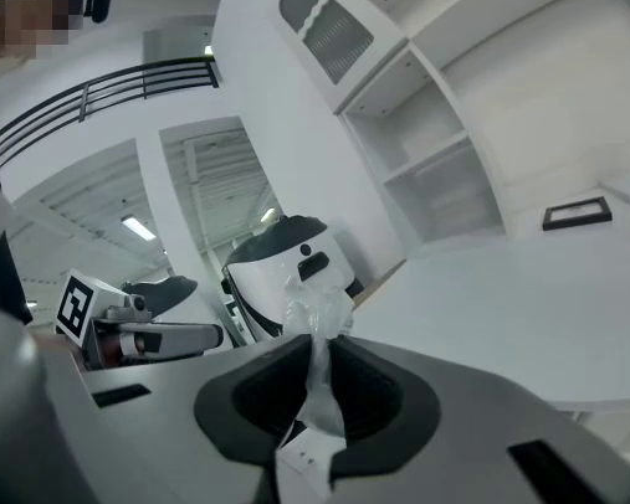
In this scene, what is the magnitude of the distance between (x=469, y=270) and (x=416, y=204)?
0.35 metres

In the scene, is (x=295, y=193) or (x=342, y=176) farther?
(x=295, y=193)

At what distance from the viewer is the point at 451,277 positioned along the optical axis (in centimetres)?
32.1

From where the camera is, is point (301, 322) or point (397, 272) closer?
point (301, 322)

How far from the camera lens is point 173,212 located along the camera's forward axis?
121.7 cm

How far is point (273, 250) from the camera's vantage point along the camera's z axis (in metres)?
0.76

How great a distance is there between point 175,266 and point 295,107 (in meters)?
1.32

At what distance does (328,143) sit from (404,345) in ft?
3.19

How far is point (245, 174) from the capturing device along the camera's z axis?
332.4 centimetres

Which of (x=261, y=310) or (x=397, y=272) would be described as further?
(x=261, y=310)

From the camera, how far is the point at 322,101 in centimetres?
79.4

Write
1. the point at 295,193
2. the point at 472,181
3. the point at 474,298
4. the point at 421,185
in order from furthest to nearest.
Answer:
the point at 295,193
the point at 421,185
the point at 472,181
the point at 474,298

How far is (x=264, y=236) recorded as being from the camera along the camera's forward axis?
2.588 feet

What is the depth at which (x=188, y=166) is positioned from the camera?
203.3 centimetres

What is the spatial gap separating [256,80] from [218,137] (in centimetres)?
119.1

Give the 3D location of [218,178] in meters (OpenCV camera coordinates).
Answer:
(-1.708, -1.276, 2.957)

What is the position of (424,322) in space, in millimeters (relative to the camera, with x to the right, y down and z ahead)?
(169, 112, 258)

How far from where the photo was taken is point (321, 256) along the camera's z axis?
84.1cm

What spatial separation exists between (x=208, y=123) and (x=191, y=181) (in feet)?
3.88

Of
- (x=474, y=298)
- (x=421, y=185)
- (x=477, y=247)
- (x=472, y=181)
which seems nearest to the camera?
(x=474, y=298)

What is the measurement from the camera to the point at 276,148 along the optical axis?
1.30m

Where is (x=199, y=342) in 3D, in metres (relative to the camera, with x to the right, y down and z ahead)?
(-0.113, 0.089, 0.160)

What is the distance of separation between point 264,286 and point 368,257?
0.59 meters
